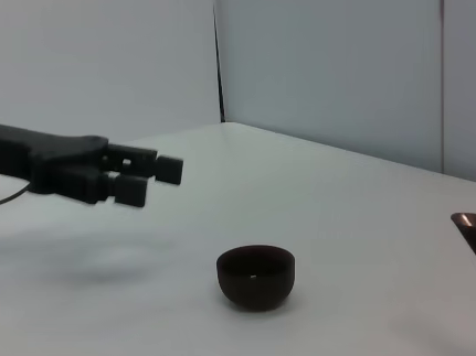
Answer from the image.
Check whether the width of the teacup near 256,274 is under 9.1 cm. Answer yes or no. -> yes
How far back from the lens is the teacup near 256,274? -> 45.1 cm
